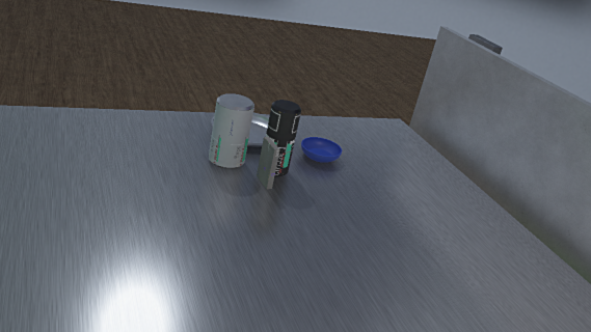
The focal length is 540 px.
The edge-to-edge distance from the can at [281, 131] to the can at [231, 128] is 3 cm.
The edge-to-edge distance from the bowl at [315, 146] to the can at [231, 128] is 12 cm.
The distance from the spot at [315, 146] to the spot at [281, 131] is 19 cm.
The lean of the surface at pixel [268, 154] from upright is 1 deg.
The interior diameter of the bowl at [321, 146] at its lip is 8 cm.
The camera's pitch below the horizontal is 28 deg.
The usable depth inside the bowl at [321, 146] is 2 cm.
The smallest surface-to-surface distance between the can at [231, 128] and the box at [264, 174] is 4 cm.
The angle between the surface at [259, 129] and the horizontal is 2 deg.
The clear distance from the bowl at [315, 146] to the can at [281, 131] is 6 cm.
